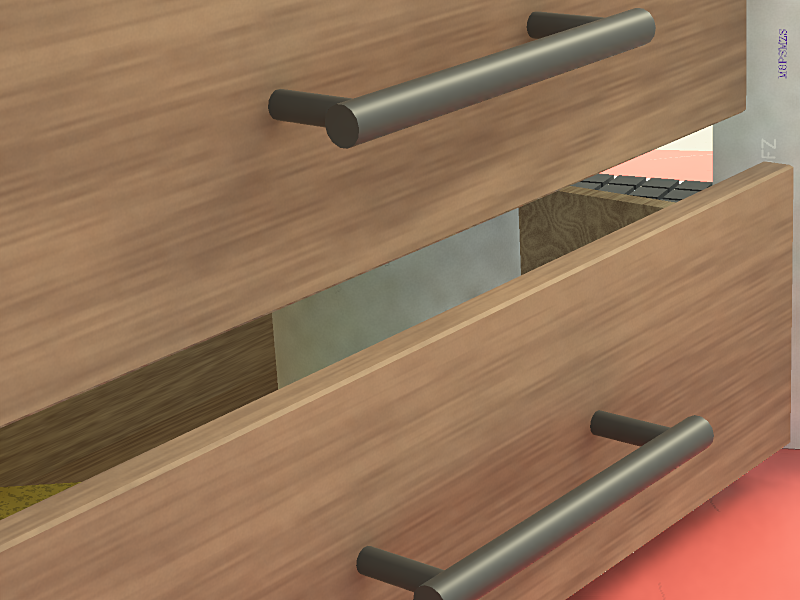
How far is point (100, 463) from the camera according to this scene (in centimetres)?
70.1

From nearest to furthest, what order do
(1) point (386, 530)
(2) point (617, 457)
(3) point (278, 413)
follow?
(3) point (278, 413)
(1) point (386, 530)
(2) point (617, 457)

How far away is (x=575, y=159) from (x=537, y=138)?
22 mm

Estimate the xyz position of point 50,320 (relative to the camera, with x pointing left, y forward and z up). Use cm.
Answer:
(8.0, 42.7, -0.5)

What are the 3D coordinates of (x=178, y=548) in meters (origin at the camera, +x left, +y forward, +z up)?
(0.053, 0.445, -0.059)

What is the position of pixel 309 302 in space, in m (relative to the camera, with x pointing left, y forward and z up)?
(0.030, 0.629, -0.001)

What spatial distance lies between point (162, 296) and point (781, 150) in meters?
0.304

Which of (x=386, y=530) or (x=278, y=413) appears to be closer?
(x=278, y=413)

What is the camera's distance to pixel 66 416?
0.698 meters

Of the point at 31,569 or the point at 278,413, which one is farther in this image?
the point at 278,413

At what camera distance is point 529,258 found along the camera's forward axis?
72.7 cm

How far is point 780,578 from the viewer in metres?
0.621

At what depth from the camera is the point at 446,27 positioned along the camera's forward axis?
0.520 meters

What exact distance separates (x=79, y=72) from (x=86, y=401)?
0.301 meters

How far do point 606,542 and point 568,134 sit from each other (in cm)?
13.1

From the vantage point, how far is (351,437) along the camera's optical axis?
0.488 metres

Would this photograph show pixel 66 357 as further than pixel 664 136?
No

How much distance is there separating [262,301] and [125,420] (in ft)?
0.839

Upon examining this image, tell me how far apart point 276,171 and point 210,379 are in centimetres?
28.9

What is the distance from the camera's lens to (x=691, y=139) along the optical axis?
3562 mm

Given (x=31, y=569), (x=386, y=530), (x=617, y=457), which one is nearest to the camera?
(x=31, y=569)

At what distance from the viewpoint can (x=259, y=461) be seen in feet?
1.515

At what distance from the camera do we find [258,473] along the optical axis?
1.517 ft
